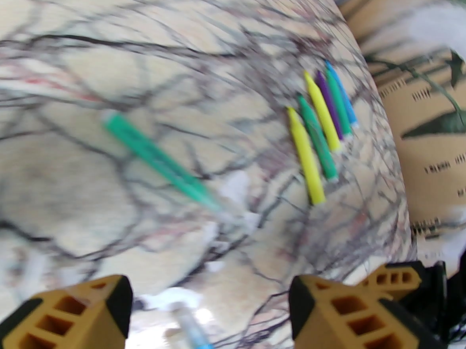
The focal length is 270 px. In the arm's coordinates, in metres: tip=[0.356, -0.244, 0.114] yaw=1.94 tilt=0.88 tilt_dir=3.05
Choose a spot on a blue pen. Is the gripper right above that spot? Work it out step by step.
Blue pen: pixel (351, 117)
Going straight down, the gripper lands at: (129, 257)
Error right in the image ≈ 0.321 m
Error up in the image ≈ 0.182 m
Image right, in the arm's axes = (cos(yaw), sin(yaw)) = (cos(1.94), sin(1.94)) = (-0.361, 0.933)
Image up, in the arm's axes = (-sin(yaw), cos(yaw)) = (-0.933, -0.361)
Move = error right × image right + error up × image up = 0.321 × (-0.361, 0.933) + 0.182 × (-0.933, -0.361) = (-0.286, 0.234) m
New position = tip + move = (0.356, -0.244) + (-0.286, 0.234) = (0.070, -0.010) m
Distance to move = √((-0.286)² + 0.234²) = 0.370 m
Lined up (within 0.02 m)? 0.370 ≥ 0.02, so no
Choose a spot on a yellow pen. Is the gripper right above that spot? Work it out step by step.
Yellow pen: pixel (299, 133)
Going straight down, the gripper lands at: (129, 257)
Error right in the image ≈ 0.180 m
Error up in the image ≈ 0.127 m
Image right, in the arm's axes = (cos(yaw), sin(yaw)) = (cos(1.94), sin(1.94)) = (-0.361, 0.933)
Image up, in the arm's axes = (-sin(yaw), cos(yaw)) = (-0.933, -0.361)
Move = error right × image right + error up × image up = 0.180 × (-0.361, 0.933) + 0.127 × (-0.933, -0.361) = (-0.183, 0.122) m
New position = tip + move = (0.356, -0.244) + (-0.183, 0.122) = (0.173, -0.122) m
Distance to move = √((-0.183)² + 0.122²) = 0.220 m
Lined up (within 0.02 m)? 0.220 ≥ 0.02, so no
